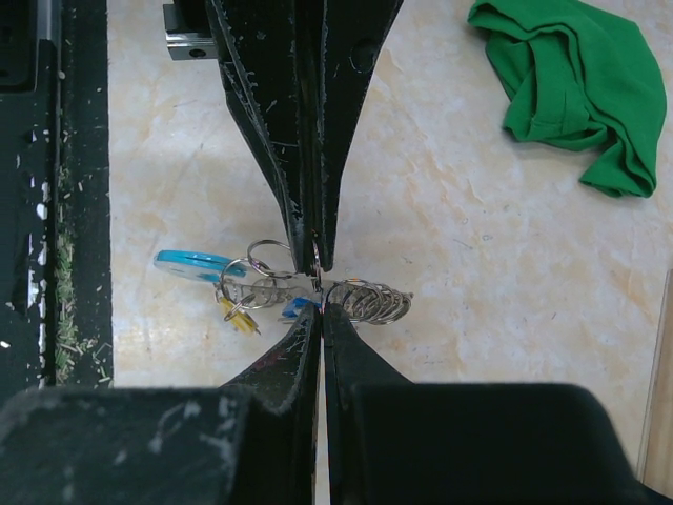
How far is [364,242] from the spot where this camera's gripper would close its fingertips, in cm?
19.9

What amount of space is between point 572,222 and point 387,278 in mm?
199

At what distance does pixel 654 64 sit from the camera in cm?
40.0

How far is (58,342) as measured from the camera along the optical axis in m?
0.288

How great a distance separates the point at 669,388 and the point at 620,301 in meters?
0.081

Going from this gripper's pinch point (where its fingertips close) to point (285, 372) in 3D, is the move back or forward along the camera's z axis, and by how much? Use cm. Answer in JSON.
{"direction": "back", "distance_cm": 6.5}

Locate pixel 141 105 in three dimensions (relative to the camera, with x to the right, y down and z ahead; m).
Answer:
(-0.159, -0.122, 0.333)

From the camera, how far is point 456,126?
1.286 ft

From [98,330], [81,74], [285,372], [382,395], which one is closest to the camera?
[382,395]

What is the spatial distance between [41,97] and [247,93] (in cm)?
30.1

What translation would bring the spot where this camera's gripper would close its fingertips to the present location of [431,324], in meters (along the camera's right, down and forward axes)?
(0.082, 0.036, 0.189)

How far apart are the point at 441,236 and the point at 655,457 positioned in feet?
0.825

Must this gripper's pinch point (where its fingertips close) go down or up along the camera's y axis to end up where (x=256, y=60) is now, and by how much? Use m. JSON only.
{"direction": "up", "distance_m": 0.070}

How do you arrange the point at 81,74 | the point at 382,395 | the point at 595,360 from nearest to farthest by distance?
the point at 382,395 → the point at 81,74 → the point at 595,360

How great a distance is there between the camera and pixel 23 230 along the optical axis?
0.952 ft

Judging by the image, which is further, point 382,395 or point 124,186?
point 124,186

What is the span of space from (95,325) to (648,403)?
1.517 feet

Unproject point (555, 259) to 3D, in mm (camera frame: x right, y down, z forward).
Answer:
(203, 3, 379)

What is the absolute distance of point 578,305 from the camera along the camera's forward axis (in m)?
0.372

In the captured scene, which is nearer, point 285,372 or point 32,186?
point 285,372

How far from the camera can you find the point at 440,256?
35.5cm

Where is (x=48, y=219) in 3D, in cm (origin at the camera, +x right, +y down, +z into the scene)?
(-21.1, -2.7, 29.9)

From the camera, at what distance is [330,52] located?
0.107m

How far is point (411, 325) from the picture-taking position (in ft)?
1.097

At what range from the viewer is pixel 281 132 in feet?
0.388

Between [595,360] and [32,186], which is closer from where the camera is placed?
[32,186]

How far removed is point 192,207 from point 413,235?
18.3 cm
